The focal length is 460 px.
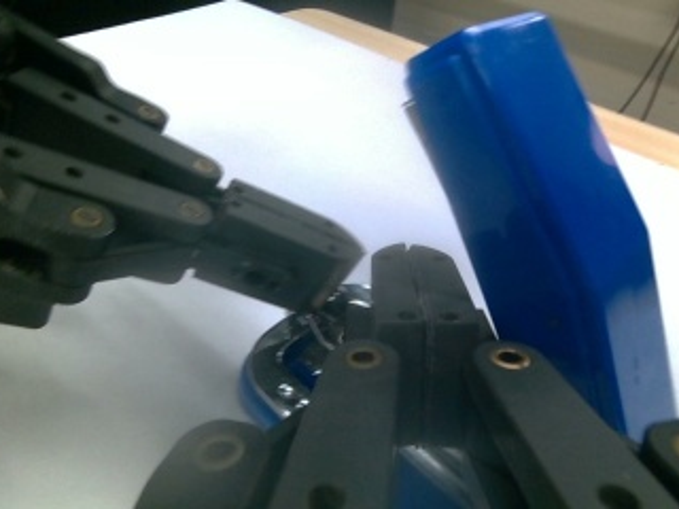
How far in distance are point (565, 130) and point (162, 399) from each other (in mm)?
136

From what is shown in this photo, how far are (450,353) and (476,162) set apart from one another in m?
0.03

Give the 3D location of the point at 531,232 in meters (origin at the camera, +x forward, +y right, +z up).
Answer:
(0.066, 0.028, 0.003)

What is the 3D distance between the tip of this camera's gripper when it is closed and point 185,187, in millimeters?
61

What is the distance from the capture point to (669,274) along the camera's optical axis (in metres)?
0.19

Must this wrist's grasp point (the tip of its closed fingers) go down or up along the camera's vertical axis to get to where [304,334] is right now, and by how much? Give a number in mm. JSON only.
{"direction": "down", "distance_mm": 18}

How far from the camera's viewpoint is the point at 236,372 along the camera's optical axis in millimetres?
154

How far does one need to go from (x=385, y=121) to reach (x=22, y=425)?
0.23 metres

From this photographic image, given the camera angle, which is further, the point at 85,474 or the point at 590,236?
the point at 85,474

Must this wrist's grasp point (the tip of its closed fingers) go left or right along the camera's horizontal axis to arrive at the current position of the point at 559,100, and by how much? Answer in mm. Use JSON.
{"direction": "right", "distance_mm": 18}

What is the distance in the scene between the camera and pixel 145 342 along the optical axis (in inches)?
6.38

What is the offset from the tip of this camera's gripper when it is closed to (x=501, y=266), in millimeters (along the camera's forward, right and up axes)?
(-40, 10, 5)

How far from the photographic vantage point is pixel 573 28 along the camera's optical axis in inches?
45.50

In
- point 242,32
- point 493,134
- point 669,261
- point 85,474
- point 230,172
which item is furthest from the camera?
point 242,32

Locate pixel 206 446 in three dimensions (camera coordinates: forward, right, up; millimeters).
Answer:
(55, -16, -23)

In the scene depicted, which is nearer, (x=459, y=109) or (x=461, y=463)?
(x=459, y=109)

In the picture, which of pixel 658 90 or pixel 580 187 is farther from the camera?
pixel 658 90

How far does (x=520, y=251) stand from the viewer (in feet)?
0.23

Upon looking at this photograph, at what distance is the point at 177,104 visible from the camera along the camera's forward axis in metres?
0.29

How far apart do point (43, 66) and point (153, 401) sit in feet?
0.32

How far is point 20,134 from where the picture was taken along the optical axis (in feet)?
0.37

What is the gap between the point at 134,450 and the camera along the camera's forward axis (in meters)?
0.14

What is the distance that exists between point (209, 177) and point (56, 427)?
8.9 cm

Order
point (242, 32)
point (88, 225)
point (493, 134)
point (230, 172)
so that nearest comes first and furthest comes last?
1. point (493, 134)
2. point (88, 225)
3. point (230, 172)
4. point (242, 32)

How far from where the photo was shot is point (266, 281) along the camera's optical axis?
121 mm

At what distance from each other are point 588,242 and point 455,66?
3.2cm

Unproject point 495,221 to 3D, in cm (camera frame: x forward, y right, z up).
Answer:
(7.0, 2.4, 0.5)
